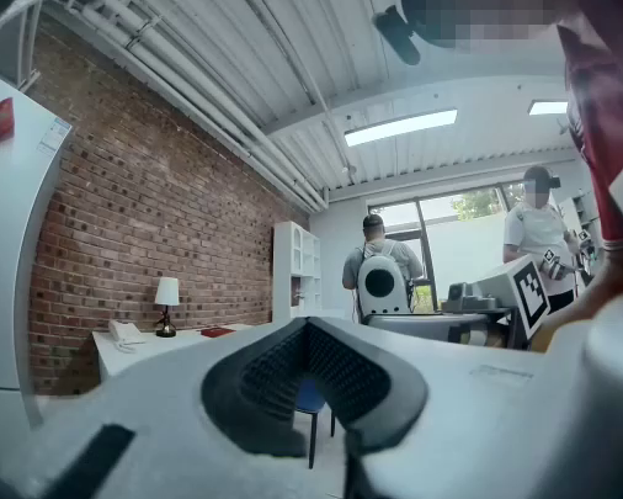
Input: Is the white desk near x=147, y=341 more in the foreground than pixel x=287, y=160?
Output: Yes
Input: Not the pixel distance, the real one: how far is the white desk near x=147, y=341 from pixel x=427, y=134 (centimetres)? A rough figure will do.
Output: 367 centimetres
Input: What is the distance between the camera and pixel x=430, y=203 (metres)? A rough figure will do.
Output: 3.25 metres
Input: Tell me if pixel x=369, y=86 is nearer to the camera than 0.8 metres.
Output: No
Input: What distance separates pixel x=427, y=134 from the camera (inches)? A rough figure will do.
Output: 85 inches
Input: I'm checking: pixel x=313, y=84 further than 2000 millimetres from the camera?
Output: No
